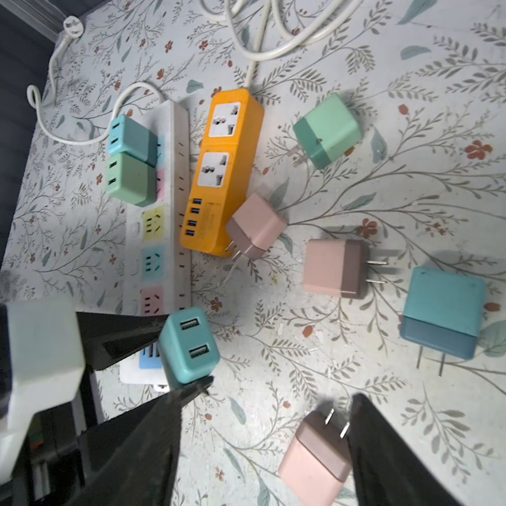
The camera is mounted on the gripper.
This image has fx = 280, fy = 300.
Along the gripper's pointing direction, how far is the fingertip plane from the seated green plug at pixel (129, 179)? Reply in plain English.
In the pointing direction, the distance still to close between the jaws and the seated green plug at pixel (129, 179) is 9.1 inches.
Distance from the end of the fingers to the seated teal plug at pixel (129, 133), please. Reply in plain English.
The gap between the jaw tips and the seated teal plug at pixel (129, 133) is about 12.1 inches.
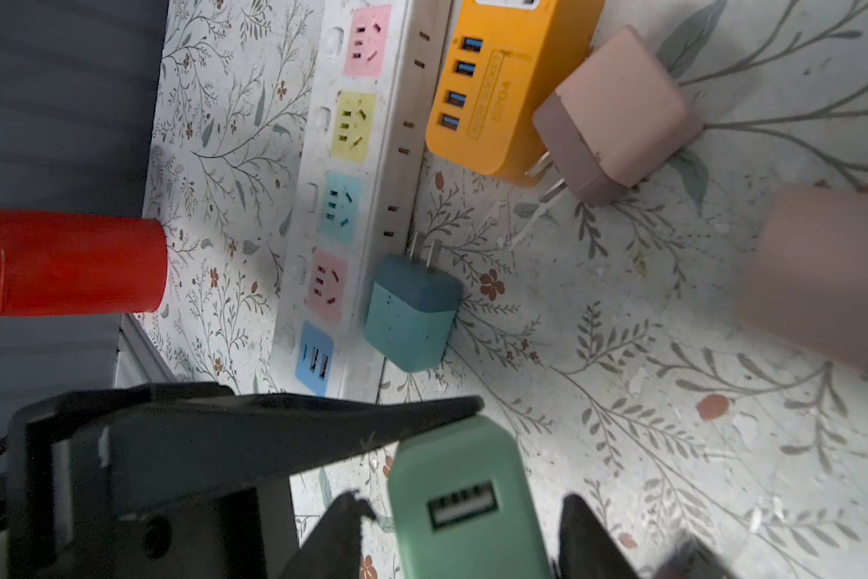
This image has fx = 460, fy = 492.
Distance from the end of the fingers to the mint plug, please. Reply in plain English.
The gap between the jaw tips and the mint plug is about 0.6 inches.
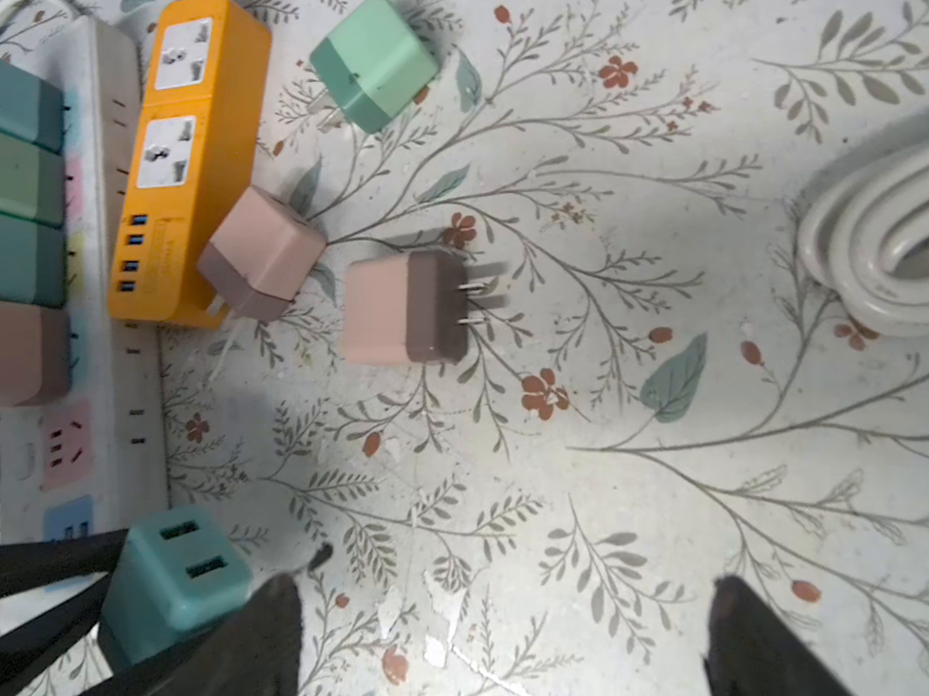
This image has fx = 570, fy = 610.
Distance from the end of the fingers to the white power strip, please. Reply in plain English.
The gap between the jaw tips and the white power strip is about 14.5 inches.
